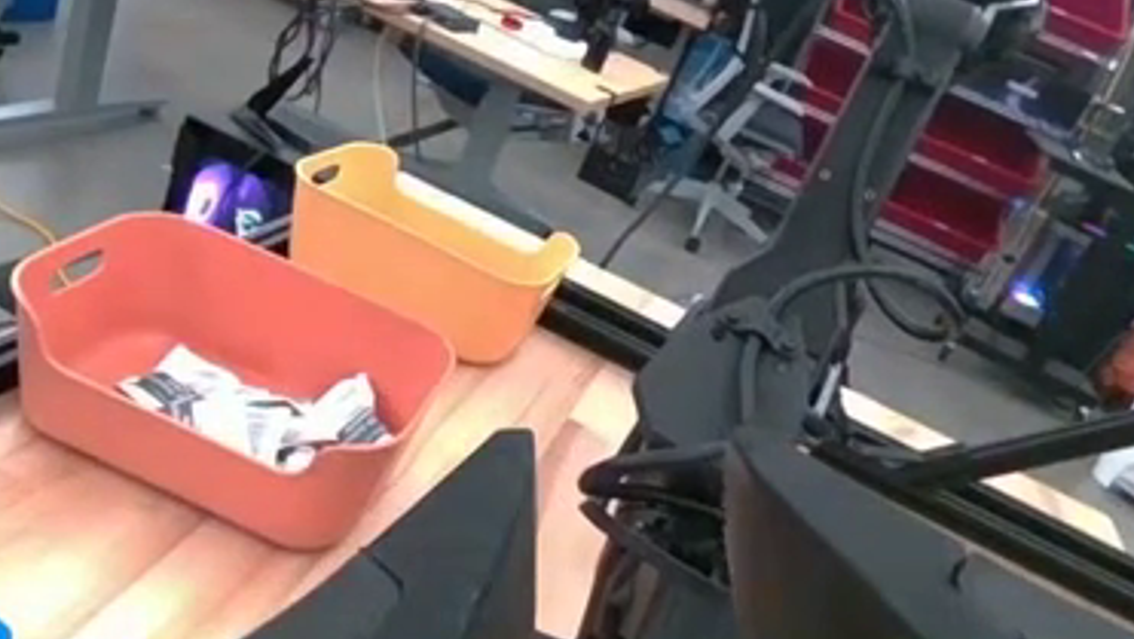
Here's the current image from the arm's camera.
### To pick up the orange bin at pixel [148, 285], how wide is it across? (in cm) Reply in plain English.
The orange bin at pixel [148, 285] measures 19.8 centimetres across.

